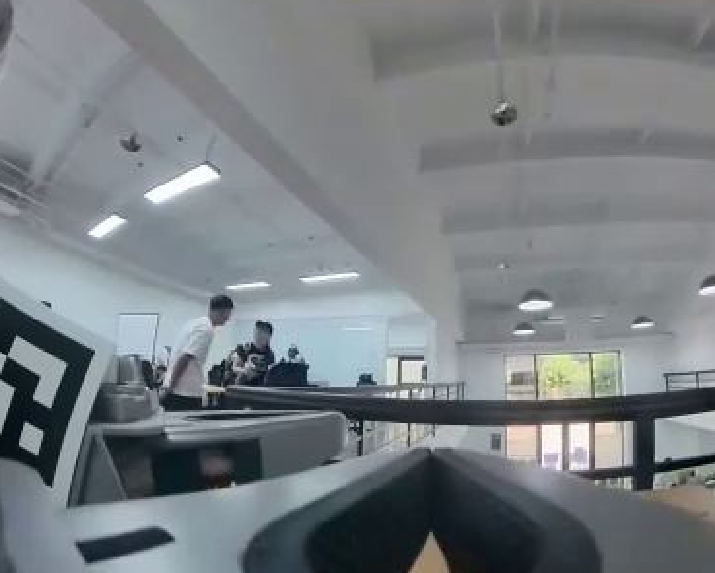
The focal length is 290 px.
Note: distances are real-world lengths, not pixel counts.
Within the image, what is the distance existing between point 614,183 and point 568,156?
1109mm

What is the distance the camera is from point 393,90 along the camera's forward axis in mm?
2606

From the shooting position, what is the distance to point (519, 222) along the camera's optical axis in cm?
429.5

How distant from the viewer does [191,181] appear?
316.2cm

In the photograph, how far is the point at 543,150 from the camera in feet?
9.503

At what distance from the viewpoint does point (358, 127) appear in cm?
227.0

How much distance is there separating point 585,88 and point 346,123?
2.320 metres

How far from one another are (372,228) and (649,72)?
3066mm

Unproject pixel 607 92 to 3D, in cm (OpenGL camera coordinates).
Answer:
(229.6, 200.7, -191.8)

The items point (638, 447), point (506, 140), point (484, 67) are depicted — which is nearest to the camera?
point (638, 447)

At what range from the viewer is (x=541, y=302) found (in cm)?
387.5

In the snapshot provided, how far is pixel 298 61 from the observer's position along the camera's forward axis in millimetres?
1516

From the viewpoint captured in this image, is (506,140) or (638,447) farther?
(506,140)

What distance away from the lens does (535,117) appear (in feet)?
8.280

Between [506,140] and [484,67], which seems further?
[506,140]

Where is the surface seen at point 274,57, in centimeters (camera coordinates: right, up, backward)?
(-48.4, 118.8, -135.7)

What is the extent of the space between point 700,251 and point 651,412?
21.310 ft

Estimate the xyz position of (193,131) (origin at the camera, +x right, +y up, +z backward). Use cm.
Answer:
(-208.8, 189.4, -335.2)

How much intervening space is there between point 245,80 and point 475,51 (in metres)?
1.945

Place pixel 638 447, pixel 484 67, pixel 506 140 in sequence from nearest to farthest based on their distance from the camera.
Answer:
1. pixel 638 447
2. pixel 484 67
3. pixel 506 140

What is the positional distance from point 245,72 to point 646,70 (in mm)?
3237

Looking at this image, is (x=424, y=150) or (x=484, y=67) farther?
(x=424, y=150)

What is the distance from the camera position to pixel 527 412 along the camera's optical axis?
30.87 inches
